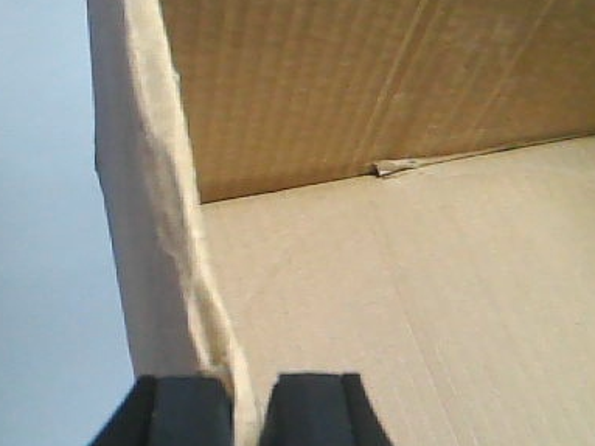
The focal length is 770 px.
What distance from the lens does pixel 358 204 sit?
368 millimetres

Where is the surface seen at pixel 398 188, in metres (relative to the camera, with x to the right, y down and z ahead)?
(0.048, -0.017, 0.376)

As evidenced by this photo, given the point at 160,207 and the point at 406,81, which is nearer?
the point at 160,207

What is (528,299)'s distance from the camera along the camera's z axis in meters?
0.362

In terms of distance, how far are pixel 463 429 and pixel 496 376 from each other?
2.9 cm

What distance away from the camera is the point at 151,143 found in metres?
0.136

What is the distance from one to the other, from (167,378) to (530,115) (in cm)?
30.6

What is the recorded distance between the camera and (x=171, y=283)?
0.134 m

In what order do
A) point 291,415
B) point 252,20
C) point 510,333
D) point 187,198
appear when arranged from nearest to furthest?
point 291,415 → point 187,198 → point 252,20 → point 510,333

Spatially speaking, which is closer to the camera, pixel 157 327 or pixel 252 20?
pixel 157 327

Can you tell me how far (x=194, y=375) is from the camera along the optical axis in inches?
4.28

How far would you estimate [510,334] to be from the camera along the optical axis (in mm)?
351

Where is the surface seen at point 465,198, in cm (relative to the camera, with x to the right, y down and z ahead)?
(8.1, -1.2, 38.1)

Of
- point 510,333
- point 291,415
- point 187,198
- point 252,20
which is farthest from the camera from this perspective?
point 510,333

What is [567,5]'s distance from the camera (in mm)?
309

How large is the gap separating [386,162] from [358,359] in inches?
3.81

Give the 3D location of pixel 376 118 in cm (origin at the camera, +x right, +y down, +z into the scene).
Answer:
(3.4, -4.5, 33.8)

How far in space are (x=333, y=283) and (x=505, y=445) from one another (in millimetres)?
96

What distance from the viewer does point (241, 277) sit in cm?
34.2

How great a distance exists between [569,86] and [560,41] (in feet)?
0.119

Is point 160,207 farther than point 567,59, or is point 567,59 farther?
point 567,59

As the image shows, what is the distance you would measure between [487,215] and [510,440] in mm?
106

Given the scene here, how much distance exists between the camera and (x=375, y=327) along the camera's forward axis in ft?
1.118
